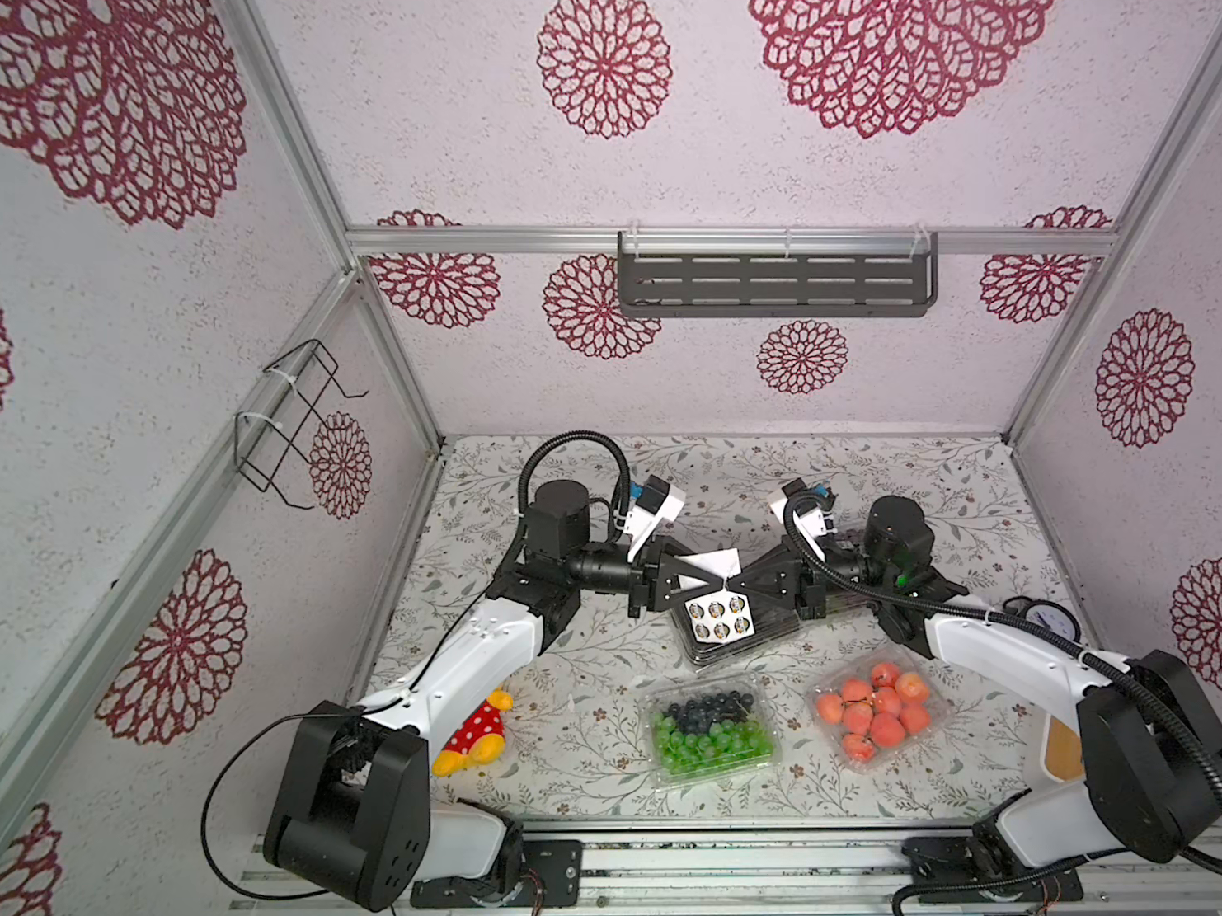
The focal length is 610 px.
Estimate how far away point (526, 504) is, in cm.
62.4
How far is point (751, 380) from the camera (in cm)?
119.0
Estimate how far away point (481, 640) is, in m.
0.544
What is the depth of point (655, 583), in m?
0.671
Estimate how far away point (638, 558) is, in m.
0.658
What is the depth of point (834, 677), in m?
0.866
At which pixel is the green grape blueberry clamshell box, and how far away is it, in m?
(705, 732), 0.824 m
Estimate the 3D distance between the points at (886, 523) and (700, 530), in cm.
50.1
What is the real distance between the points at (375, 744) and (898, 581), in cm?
50.7
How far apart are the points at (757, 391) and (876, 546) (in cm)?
61.4
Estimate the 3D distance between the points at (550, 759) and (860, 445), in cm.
80.6
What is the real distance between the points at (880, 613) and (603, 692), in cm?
44.7
